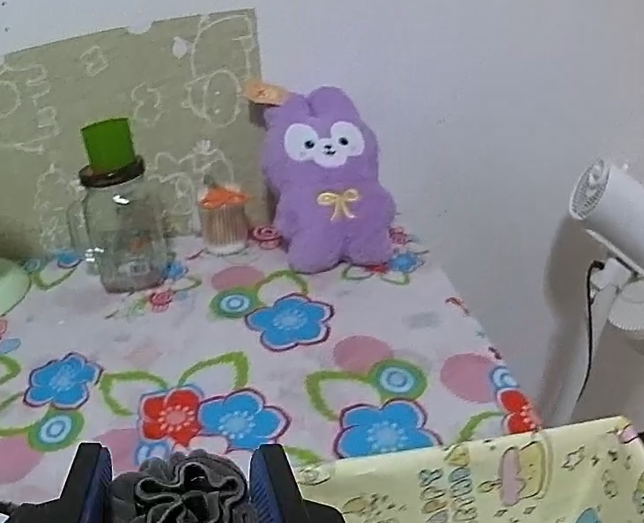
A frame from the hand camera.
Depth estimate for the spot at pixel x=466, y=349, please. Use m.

About 0.470 m from the camera.

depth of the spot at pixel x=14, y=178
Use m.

The spot at pixel x=14, y=178 sits about 0.621 m away.

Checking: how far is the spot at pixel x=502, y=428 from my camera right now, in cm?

38.1 cm.

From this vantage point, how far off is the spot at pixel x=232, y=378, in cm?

Maybe 43.9 cm.

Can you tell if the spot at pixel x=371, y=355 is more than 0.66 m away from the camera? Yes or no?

no

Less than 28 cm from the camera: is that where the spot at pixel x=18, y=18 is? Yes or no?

no

